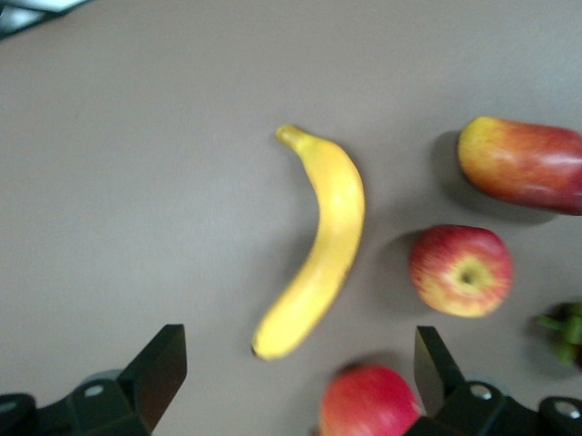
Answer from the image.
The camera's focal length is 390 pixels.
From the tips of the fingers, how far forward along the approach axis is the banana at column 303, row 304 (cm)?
approximately 13.6 cm
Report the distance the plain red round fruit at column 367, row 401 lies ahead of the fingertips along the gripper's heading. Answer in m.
approximately 0.110 m
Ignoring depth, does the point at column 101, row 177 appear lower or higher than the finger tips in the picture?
higher
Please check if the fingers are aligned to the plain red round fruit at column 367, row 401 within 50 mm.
no
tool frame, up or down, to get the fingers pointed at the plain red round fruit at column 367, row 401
down
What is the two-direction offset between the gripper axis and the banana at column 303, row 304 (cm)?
0.7 cm to the left, 3.2 cm down
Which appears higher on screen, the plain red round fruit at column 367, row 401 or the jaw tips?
the jaw tips
